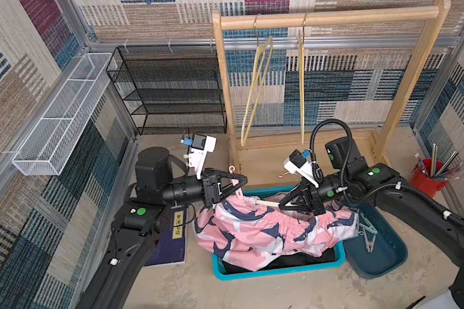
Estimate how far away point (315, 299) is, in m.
0.821
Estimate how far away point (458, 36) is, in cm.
95.1
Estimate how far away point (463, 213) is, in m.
1.002
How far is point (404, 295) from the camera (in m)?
0.825
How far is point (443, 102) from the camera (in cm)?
109.8
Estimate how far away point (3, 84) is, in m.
0.652
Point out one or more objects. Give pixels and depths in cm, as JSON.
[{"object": "white clothespin", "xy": [370, 244], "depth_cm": 89.8}, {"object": "black wire shelf rack", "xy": [166, 89], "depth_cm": 111.6}]
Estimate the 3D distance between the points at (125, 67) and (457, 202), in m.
1.220
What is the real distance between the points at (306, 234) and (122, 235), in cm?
41.1
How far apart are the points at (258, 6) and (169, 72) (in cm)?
39.8
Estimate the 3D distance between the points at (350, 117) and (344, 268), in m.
0.631
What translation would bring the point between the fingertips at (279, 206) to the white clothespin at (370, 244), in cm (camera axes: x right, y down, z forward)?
28.3, 14.5, 17.4
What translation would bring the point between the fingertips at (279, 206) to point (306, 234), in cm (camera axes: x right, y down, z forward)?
6.5, 6.9, -0.3
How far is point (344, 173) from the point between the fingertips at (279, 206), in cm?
18.5
